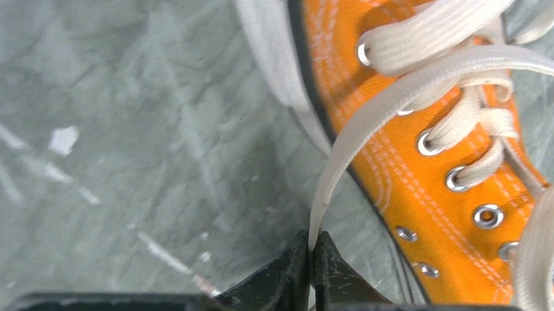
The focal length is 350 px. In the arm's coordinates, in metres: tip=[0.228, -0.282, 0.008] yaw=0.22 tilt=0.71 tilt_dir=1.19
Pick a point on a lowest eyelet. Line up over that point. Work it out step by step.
Lowest eyelet: pixel (488, 216)
Going straight down, the gripper lands at: (309, 233)
Offset right in the picture ≈ 0.041 m
Offset up in the picture ≈ 0.020 m
Picture right, in the arm's axes = (cos(yaw), sin(yaw)) = (cos(0.22), sin(0.22)) = (0.976, 0.218)
Picture up, in the arm's axes = (-sin(yaw), cos(yaw)) = (-0.218, 0.976)
Move = offset right × picture right + offset up × picture up = 0.041 × (0.976, 0.218) + 0.020 × (-0.218, 0.976) = (0.036, 0.028) m
Target = tip + move = (0.228, -0.282) + (0.036, 0.028) = (0.264, -0.254) m
Distance to move = √(0.036² + 0.028²) = 0.046 m
Lined up already (within 0.02 m)? 0.046 ≥ 0.02, so no
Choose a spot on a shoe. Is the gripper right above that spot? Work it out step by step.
Shoe: pixel (386, 70)
Going straight down, the gripper lands at: (309, 233)
Offset right in the picture ≈ 0.001 m
Offset up in the picture ≈ 0.066 m
Picture right, in the arm's axes = (cos(yaw), sin(yaw)) = (cos(0.22), sin(0.22)) = (0.976, 0.218)
Picture up, in the arm's axes = (-sin(yaw), cos(yaw)) = (-0.218, 0.976)
Move = offset right × picture right + offset up × picture up = 0.001 × (0.976, 0.218) + 0.066 × (-0.218, 0.976) = (-0.013, 0.065) m
Target = tip + move = (0.228, -0.282) + (-0.013, 0.065) = (0.215, -0.217) m
Distance to move = √((-0.013)² + 0.065²) = 0.066 m
Lined up (within 0.02 m)? 0.066 ≥ 0.02, so no
